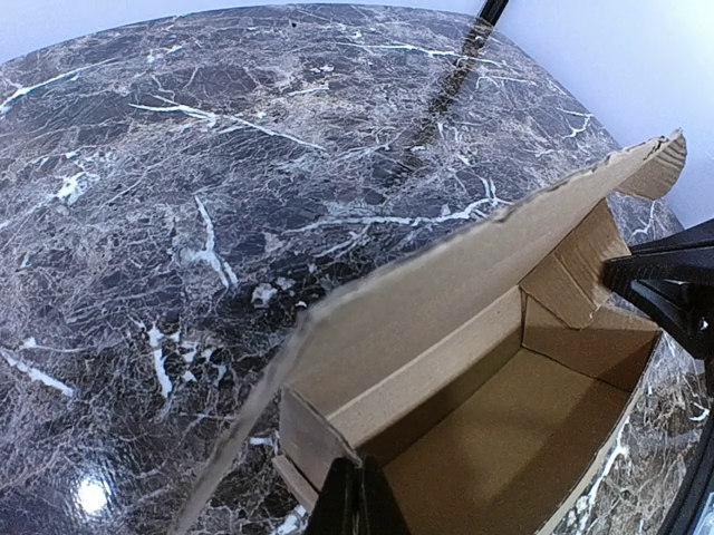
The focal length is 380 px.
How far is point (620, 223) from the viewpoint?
0.371 m

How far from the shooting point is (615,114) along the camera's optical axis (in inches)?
20.98

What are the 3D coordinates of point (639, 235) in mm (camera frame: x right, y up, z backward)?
(357, 41, -373)

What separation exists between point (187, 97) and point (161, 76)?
4.7 cm

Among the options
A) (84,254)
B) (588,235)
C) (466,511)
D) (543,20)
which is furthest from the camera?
(543,20)

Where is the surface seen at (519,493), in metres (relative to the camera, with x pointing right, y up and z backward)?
(0.079, -0.103, -0.144)

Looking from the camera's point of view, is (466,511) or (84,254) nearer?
(466,511)

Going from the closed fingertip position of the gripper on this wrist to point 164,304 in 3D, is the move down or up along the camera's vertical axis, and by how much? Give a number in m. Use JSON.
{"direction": "up", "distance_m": 0.034}

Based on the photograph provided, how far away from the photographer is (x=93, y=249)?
199 millimetres

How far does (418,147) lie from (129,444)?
0.306m

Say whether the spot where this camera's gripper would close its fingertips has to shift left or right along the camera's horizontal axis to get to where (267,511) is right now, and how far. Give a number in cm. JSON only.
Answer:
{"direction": "left", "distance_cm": 4.2}

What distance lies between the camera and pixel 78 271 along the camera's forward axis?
190mm

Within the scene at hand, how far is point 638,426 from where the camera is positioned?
0.238 m

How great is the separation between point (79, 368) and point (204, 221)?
0.386 feet

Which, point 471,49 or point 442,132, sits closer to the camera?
point 442,132

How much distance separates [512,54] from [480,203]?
1.389 feet

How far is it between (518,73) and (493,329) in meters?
0.480

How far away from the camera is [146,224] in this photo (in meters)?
0.218

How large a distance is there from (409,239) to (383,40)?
0.305 meters

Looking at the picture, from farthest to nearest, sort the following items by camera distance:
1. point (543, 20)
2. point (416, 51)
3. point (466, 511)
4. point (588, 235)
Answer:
point (543, 20), point (416, 51), point (588, 235), point (466, 511)

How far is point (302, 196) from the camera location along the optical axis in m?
0.260

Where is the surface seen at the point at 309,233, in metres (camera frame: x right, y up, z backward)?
(-0.025, 0.023, -0.245)

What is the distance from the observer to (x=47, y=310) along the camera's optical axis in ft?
0.567

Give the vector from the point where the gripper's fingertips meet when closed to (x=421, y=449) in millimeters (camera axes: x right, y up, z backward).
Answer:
(35, -37, -84)

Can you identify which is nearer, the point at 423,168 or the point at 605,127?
the point at 423,168

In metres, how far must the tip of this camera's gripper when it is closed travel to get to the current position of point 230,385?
0.114

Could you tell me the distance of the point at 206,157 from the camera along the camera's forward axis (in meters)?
0.255
